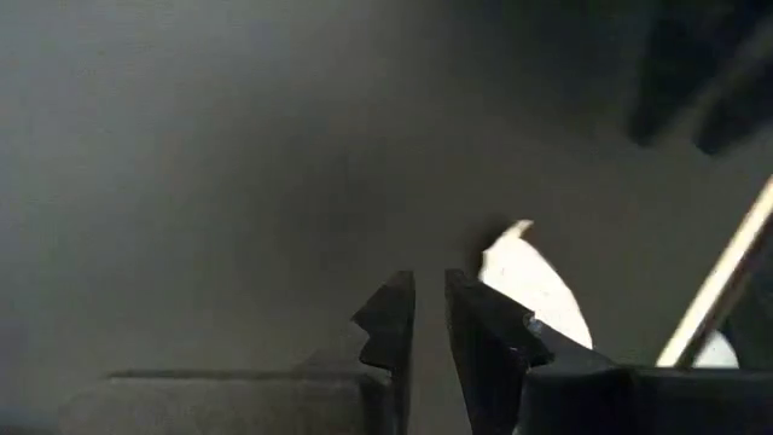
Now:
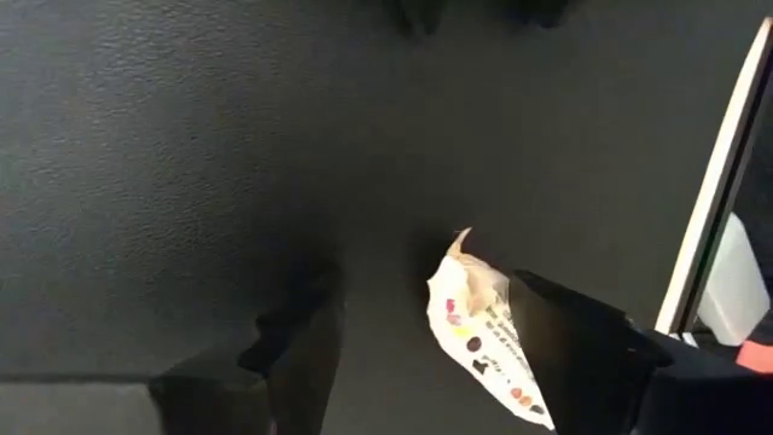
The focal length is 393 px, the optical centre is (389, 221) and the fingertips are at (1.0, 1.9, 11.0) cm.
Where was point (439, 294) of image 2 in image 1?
[495, 262]
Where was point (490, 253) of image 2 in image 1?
[543, 246]
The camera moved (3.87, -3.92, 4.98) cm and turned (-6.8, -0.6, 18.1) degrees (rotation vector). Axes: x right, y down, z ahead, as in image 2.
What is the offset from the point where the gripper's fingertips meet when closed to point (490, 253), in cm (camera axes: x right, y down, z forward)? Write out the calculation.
Same point in image 1: (543, 246)
Lens distortion: small
Corrected for the turn = (543, 246) rotated by (6.8, 0.6, -18.1) degrees = (542, 150)
Shift in y = 150 - 253 = -103 px
Pixels from centre = 150 - 221 = -71 px
Depth = (focal length × move down - pixels from centre × move ahead) / shift = (393 × (-3.92) - (-71) × 4.98) / (-103) = (-1540.56 - (-353.58)) / (-103) = -1186.98 / (-103) = 11.5 cm
Right of the camera = (x - centre x) × depth / focal length = (490 - 389) × 11.5 / 393 = 3.0 cm
Down from the camera = (y - centre y) × depth / focal length = (253 - 221) × 11.5 / 393 = 0.9 cm
Offset = (right, down, depth) - fingertips = (3.0, 0.9, 11.5) - (1.0, 1.9, 11.0) = (2.0, -1.0, 0.5) cm
Between the fingers? maybe
